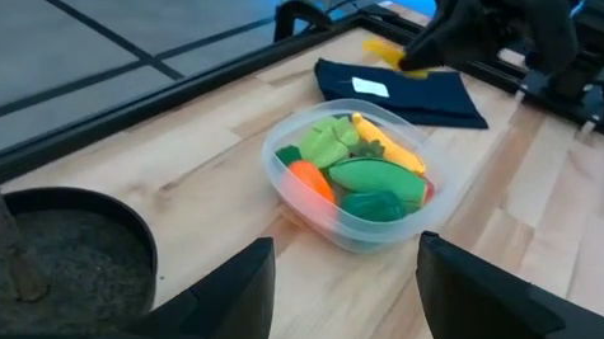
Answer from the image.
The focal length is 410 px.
Query: The flat dark rectangle at pixel (403, 92) is it farther from camera than the point at (45, 150)? Reply YES or NO.
Result: YES
Query: How far off is the point at (118, 258) from whoever took this picture in centimetres? Use a full sentence.
Result: The distance between the lens and the point at (118, 258) is 23.2 centimetres.
Query: Find the depth of the point at (10, 290). Measure in centimetres. Use a full sentence.
Result: The estimated depth of the point at (10, 290) from the camera is 20.7 centimetres.
Query: closest to cam between the point at (309, 150) and the point at (478, 10)? Use a full sentence.
Result: Comparing how far the point at (309, 150) and the point at (478, 10) are from the camera, the nearer is the point at (478, 10).
Query: Nearer to camera: the point at (397, 135), or the point at (192, 60)? Use a full sentence.
Result: From the camera's viewpoint, the closer of the point at (397, 135) and the point at (192, 60) is the point at (397, 135).
Query: how far away is the point at (118, 258) from the flat dark rectangle at pixel (403, 92)
Measure in centimetres. Use a full sentence.
Result: The flat dark rectangle at pixel (403, 92) and the point at (118, 258) sit about 46.5 centimetres from each other.
